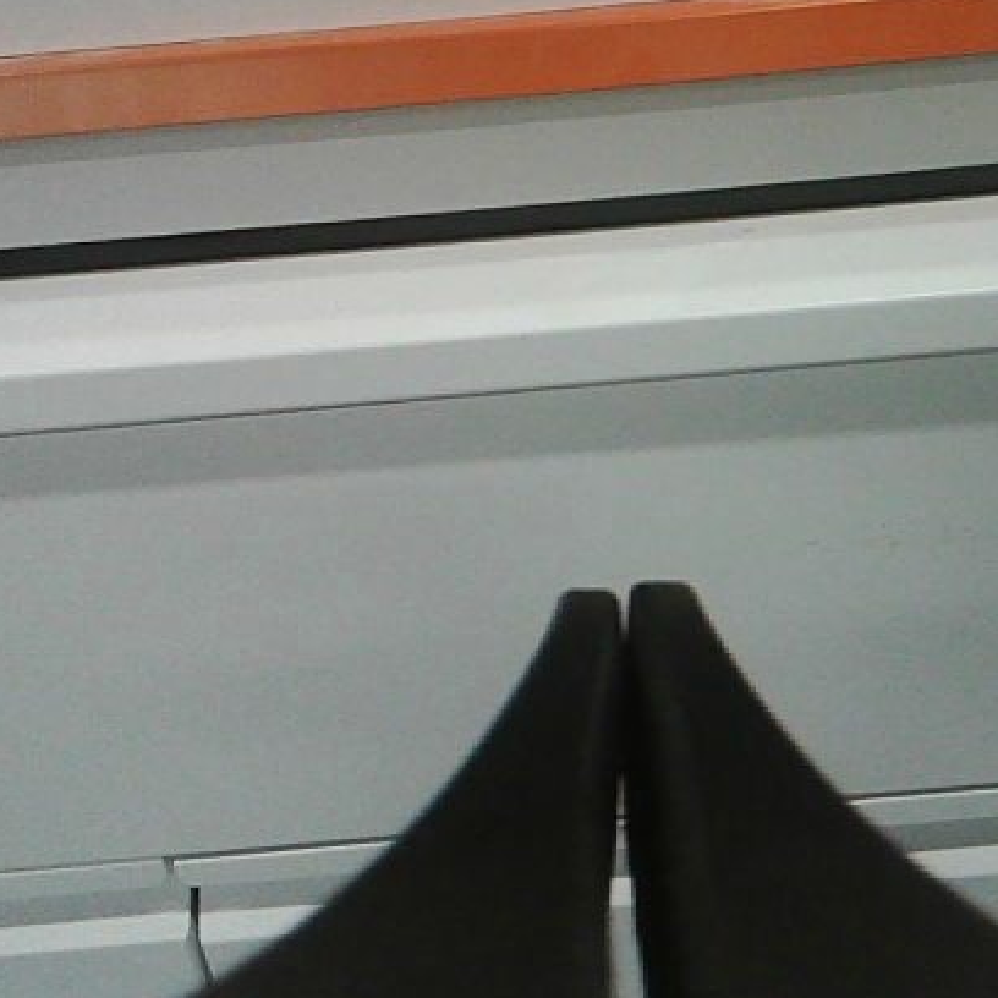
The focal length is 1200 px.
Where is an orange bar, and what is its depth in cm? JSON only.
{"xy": [651, 37], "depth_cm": 36.0}
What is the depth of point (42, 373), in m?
0.36
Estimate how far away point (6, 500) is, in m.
0.39
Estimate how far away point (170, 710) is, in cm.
42.9
